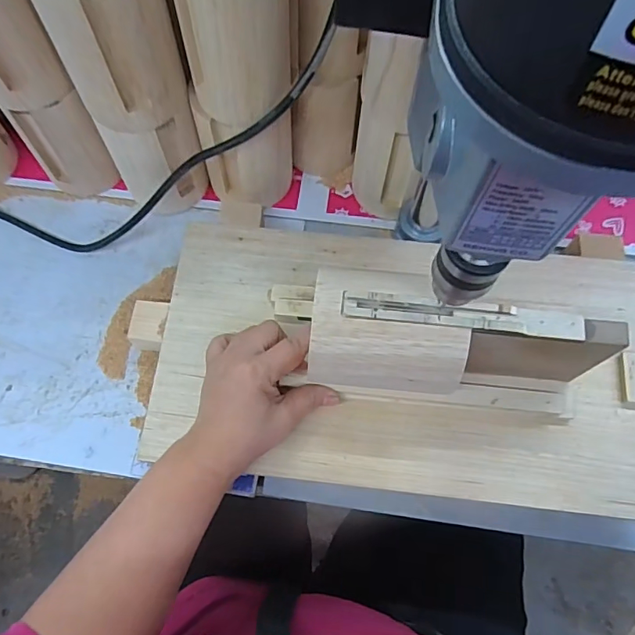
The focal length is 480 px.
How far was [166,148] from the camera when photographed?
413 mm

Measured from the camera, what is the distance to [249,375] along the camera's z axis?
1.011 ft

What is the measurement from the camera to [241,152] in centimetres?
41.9

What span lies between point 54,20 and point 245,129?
13.4 cm

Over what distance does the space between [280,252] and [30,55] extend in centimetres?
22.2

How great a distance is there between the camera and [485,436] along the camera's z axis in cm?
35.9

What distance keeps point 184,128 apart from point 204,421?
9.52 inches

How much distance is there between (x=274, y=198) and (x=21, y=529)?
0.971 metres

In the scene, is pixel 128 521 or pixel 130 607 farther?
pixel 128 521

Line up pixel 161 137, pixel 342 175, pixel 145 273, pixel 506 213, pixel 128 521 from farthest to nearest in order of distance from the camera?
pixel 342 175
pixel 145 273
pixel 161 137
pixel 128 521
pixel 506 213

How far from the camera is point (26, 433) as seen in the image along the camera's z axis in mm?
383

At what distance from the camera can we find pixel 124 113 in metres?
0.370

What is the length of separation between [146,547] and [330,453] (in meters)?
0.143

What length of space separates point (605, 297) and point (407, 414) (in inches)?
7.73

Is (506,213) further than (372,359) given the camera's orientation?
No

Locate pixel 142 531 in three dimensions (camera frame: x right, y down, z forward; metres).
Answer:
(-0.106, 0.131, 0.271)

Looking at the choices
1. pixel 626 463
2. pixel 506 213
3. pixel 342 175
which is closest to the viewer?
pixel 506 213

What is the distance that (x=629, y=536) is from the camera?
0.354 meters

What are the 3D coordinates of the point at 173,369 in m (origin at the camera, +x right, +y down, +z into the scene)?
(-0.116, 0.045, 0.380)

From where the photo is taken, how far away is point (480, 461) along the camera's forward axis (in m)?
0.352

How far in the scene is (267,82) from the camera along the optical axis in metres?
0.365

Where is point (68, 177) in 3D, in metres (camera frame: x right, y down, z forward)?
(-0.234, -0.125, 0.467)

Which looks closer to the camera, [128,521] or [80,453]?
[128,521]
